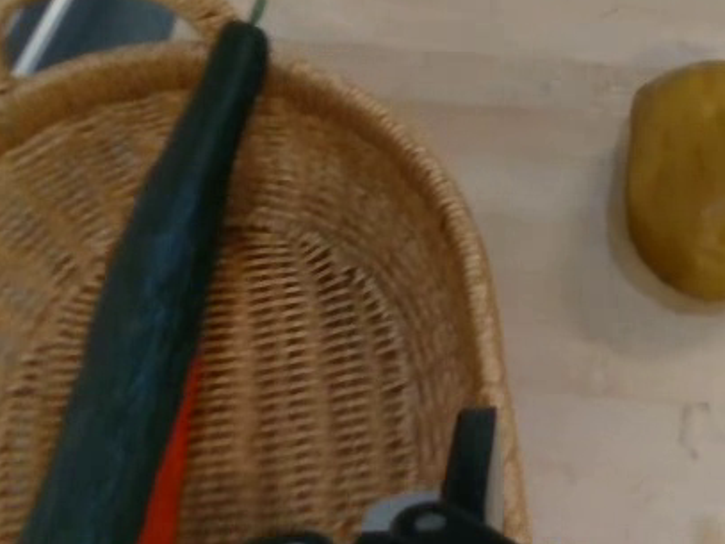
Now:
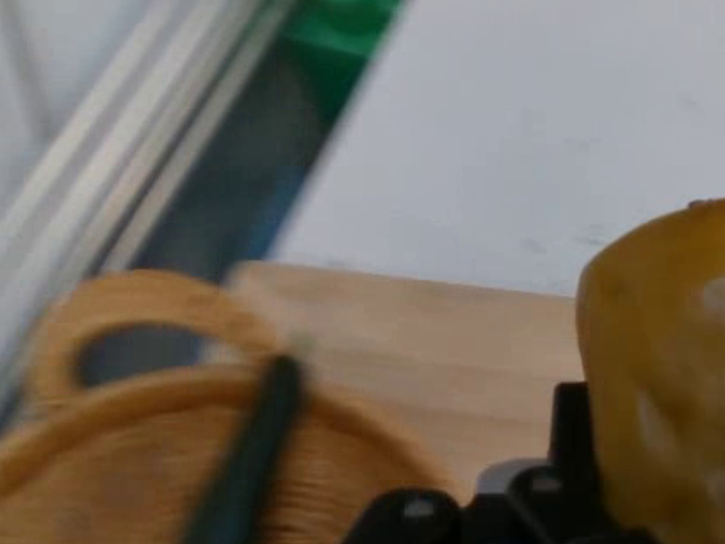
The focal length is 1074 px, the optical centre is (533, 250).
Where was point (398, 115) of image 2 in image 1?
out of view
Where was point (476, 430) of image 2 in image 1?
[469, 122]
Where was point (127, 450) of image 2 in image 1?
[79, 145]
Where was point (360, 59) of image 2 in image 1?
out of view
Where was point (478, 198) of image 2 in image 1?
out of view
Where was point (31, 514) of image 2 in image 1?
out of view
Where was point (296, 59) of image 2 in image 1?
out of view
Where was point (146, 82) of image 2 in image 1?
out of view
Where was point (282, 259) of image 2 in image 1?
out of view
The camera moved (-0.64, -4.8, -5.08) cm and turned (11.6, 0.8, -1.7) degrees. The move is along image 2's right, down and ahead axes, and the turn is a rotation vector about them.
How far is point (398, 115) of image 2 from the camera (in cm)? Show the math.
In image 1: out of view, so can't triangulate
Depth ≈ 64.9 cm
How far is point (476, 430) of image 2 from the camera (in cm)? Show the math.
In image 1: (469, 122)
Lens distortion: small
Corrected for the turn = (469, 122) rotated by (-11.6, -0.8, 1.7) degrees = (455, 338)
Shift in y = 338 − 430 = -92 px
Pixels from centre = 338 − 250 = 88 px
Depth = (focal length × move down − pixels from centre × move ahead) ÷ shift = (1074 × (-4.8) − 88 × (-5.08)) ÷ (-92) = (-5155.2 − (-447.04)) ÷ (-92) = -4708.16 ÷ (-92) = 51.2 cm
